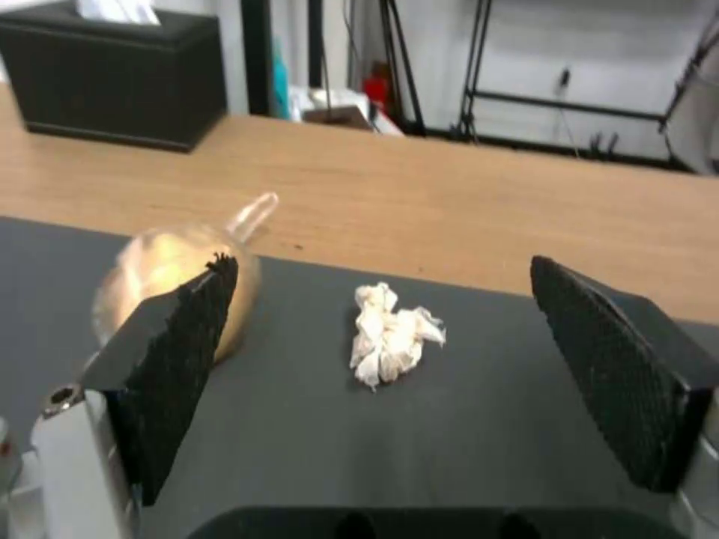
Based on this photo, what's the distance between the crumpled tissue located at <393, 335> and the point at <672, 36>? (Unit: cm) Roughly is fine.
320 cm
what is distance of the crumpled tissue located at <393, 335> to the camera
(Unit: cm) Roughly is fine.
23 cm
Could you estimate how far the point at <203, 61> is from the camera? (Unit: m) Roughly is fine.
0.45 m
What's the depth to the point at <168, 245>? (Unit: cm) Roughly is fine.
21 cm
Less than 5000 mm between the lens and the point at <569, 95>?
Yes
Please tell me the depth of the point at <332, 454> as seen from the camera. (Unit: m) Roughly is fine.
0.20 m
